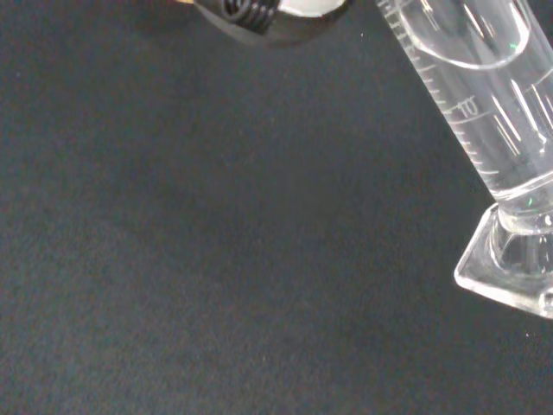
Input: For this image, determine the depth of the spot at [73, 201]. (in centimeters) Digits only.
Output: 25.5
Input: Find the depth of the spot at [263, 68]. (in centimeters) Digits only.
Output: 25.4
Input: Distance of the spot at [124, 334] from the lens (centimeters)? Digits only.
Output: 23.7
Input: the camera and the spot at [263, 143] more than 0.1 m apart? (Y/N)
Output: Y
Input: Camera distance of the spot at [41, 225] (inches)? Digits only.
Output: 10.1
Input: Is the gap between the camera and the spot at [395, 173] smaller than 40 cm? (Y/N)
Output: Y
